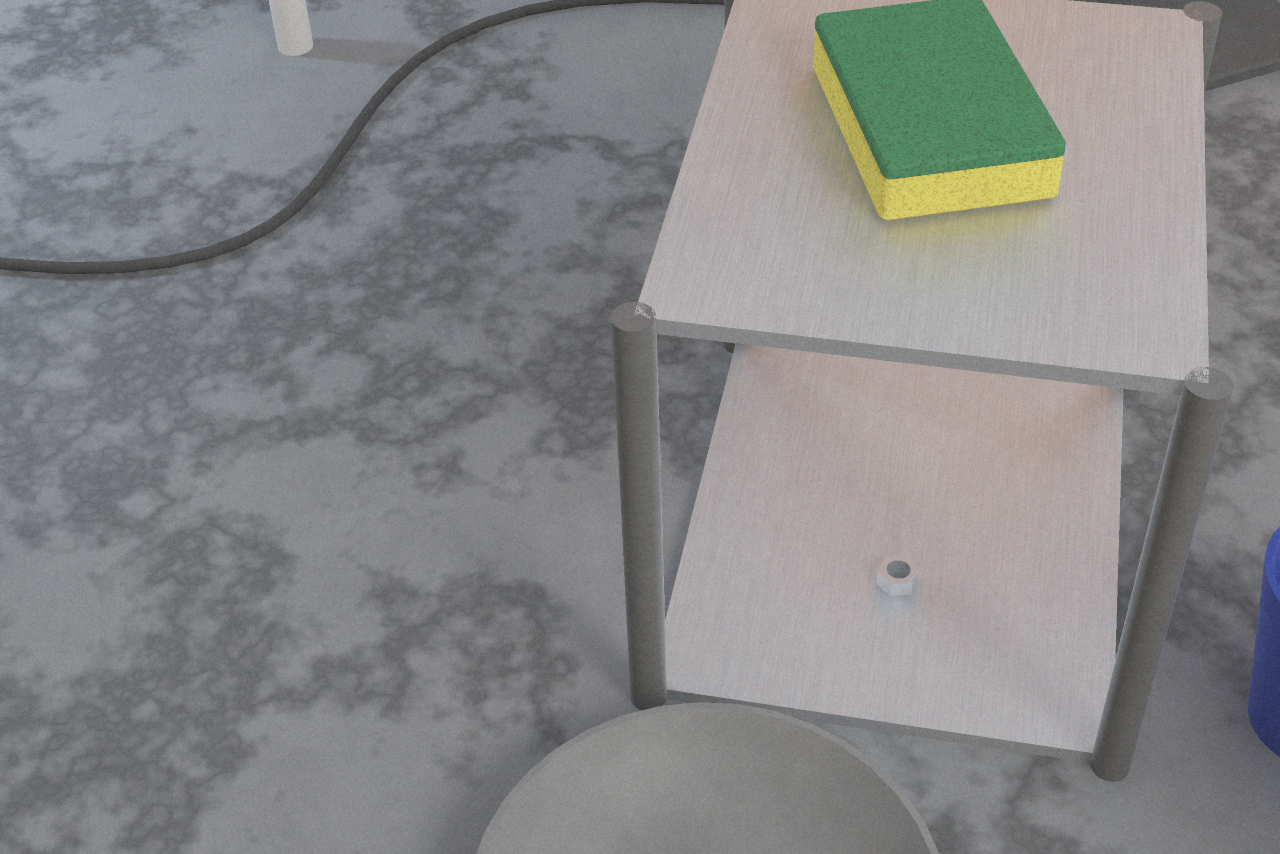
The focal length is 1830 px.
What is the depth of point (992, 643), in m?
0.785
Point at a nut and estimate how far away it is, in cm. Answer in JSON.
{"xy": [897, 567], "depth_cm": 81.2}
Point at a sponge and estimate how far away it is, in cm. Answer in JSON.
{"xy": [936, 108], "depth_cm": 66.8}
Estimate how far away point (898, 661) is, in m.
0.779
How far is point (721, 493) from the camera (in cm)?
85.2
